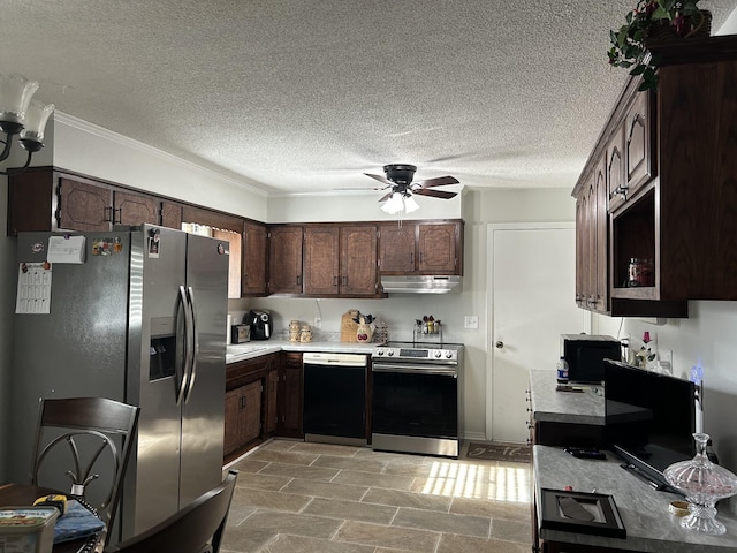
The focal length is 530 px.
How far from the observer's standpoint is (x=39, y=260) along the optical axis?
3090 mm

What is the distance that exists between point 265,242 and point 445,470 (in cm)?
296

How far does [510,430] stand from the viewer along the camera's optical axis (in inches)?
210

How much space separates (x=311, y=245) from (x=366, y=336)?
1.13m

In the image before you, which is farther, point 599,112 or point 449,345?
point 449,345

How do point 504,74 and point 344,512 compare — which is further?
point 344,512

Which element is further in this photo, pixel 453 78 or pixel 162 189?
pixel 162 189

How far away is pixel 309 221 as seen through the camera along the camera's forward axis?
5684 millimetres

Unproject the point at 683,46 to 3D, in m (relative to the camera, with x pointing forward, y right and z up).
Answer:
(1.50, 0.89, 0.65)

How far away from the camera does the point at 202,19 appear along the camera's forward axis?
202 centimetres

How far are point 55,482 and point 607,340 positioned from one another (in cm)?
359

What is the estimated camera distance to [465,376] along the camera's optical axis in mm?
5434

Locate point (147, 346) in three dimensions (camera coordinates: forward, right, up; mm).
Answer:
(2955, -1229, -388)

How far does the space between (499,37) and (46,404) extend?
242 centimetres

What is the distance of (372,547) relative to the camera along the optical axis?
314cm

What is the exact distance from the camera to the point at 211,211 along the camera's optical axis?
4645 mm

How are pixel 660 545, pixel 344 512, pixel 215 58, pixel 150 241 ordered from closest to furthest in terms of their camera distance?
1. pixel 660 545
2. pixel 215 58
3. pixel 150 241
4. pixel 344 512

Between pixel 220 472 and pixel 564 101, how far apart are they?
127 inches

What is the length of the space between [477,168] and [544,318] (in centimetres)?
177

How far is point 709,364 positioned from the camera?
6.59ft

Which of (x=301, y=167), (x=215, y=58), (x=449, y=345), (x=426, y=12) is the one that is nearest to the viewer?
(x=426, y=12)

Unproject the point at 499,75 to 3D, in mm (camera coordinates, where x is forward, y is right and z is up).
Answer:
(2535, 625, 961)

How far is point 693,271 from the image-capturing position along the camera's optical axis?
152 cm
